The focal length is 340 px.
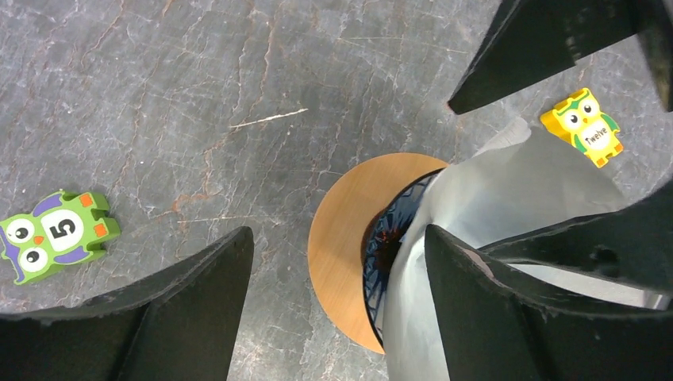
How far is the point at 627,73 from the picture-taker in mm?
356

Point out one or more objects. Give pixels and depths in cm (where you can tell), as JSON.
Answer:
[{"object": "green owl block", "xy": [56, 236], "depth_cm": 24.7}, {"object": "white paper coffee filter", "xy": [508, 198], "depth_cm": 14.5}, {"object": "round wooden ring", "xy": [344, 230]}]

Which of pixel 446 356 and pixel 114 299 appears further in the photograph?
pixel 446 356

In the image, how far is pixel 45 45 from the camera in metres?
0.280

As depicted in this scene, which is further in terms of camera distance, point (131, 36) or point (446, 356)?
point (131, 36)

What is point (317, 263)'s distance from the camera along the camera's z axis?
7.70 inches

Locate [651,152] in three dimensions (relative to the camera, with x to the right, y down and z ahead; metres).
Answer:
(0.317, -0.040, 0.348)

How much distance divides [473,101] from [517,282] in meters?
0.118

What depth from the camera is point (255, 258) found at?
0.282 metres

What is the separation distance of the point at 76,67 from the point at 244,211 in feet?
0.599

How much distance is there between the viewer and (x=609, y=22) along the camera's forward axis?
13.4 cm

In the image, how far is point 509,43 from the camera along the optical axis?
0.142m

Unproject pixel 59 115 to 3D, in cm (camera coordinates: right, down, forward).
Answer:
(-22.8, -6.1, 27.5)

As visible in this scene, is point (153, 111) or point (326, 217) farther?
point (153, 111)

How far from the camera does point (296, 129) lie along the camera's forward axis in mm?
300

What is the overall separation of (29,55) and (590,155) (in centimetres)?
49.3

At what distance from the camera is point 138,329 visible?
65mm

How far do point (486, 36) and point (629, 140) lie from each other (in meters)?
0.304
